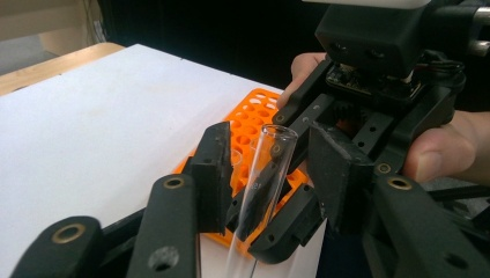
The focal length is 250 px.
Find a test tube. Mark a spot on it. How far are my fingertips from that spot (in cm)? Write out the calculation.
Where the fingertips would meet: pixel (267, 153), depth ≈ 11.2 cm
Test tube: pixel (277, 138), depth ≈ 9.8 cm
Ahead = object depth - fingertip depth = 9.8 - 11.2 = -1.4 cm
Right of the fingertips ≈ 0.3 cm
Down from the fingertips ≈ -0.7 cm
Straight-line distance = √(ahead² + right² + down²) = √((-1.4)² + 0.3² + (-0.7)²) = 1.6 cm
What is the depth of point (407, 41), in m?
0.109
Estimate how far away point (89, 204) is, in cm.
26.1
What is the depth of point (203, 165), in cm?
7.5
